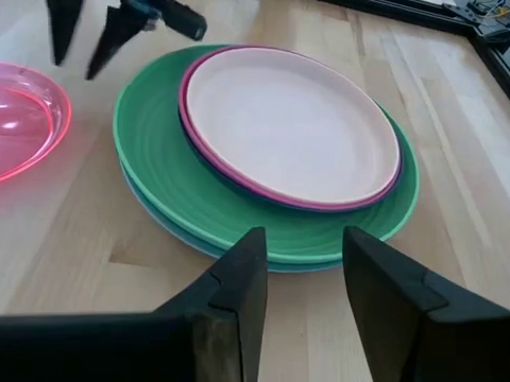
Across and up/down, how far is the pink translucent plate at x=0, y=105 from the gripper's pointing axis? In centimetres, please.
Move the gripper 24.5 centimetres to the left and 2.1 centimetres up.

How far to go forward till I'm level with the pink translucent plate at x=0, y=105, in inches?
Estimated 8.2 inches.

